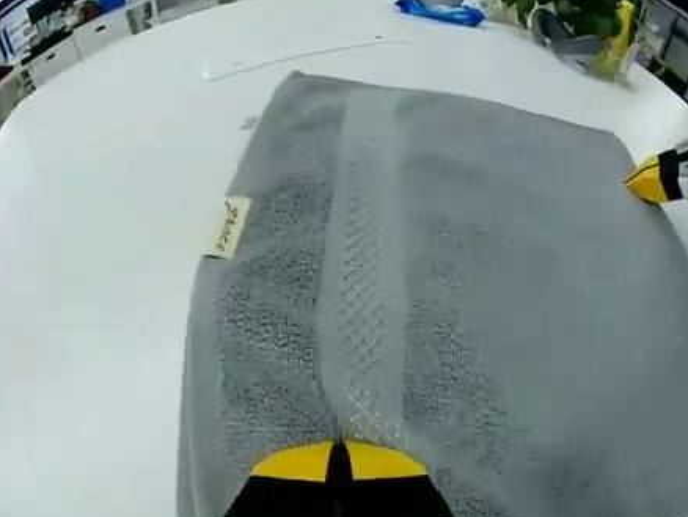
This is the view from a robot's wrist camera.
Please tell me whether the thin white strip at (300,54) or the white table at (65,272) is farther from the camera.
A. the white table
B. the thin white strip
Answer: B
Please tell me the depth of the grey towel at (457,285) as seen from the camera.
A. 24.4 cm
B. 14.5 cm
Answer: B
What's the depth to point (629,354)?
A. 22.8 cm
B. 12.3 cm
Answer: B
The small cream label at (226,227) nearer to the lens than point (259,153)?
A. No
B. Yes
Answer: B
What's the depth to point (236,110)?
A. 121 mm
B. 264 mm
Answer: B
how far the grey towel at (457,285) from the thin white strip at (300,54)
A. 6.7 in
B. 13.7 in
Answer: B
